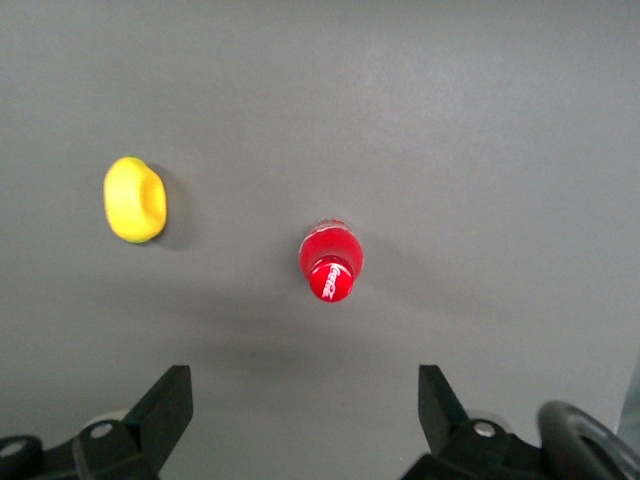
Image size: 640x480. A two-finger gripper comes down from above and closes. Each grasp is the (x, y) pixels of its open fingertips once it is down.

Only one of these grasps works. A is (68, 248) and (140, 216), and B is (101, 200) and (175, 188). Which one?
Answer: B

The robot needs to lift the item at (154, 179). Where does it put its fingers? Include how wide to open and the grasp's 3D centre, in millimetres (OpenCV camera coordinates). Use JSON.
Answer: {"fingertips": [[97, 206], [180, 189]], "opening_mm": 86, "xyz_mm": [-185, -42, 382]}

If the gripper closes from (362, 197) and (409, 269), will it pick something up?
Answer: No

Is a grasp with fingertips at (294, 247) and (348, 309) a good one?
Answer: Yes

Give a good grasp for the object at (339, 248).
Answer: [[292, 266], [367, 255]]

